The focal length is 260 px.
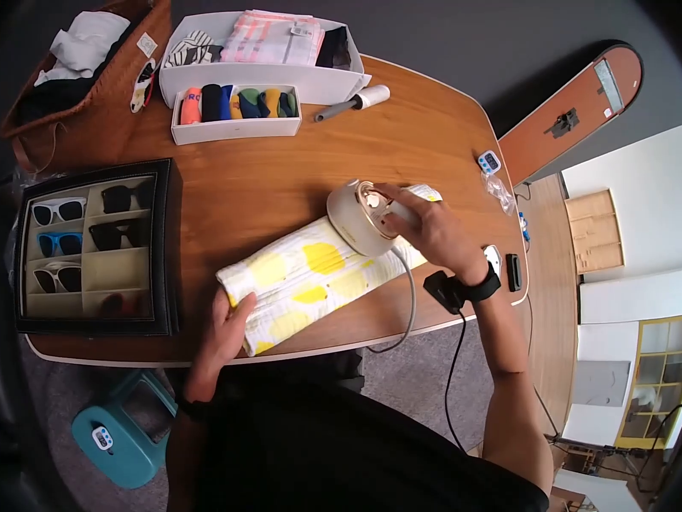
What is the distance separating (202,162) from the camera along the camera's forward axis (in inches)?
15.32

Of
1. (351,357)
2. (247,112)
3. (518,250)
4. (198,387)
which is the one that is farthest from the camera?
(518,250)

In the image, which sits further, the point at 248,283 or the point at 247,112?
the point at 247,112

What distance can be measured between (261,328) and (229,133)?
1.088 feet

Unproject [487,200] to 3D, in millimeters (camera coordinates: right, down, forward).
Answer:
(422, -163, 662)

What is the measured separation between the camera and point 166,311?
0.27 meters

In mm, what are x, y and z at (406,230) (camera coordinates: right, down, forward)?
(86, -33, 338)

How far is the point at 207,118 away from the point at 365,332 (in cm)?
46.5

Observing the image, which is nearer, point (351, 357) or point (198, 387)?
point (198, 387)

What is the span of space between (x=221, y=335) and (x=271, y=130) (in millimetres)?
355

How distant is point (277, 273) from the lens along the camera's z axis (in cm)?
37.4

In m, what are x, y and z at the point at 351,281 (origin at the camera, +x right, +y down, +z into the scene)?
(0.017, 0.042, 0.427)

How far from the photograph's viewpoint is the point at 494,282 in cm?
29.6

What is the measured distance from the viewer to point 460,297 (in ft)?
1.06

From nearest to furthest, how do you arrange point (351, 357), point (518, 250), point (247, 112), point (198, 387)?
point (198, 387), point (247, 112), point (351, 357), point (518, 250)

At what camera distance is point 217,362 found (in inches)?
11.24

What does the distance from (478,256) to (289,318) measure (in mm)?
278

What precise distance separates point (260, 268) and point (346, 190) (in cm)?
16.9

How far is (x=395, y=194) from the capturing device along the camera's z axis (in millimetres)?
335

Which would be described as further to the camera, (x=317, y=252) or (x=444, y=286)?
(x=317, y=252)

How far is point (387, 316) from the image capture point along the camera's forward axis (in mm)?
474

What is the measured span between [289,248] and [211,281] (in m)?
0.14

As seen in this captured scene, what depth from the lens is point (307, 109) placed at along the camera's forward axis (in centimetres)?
49.4
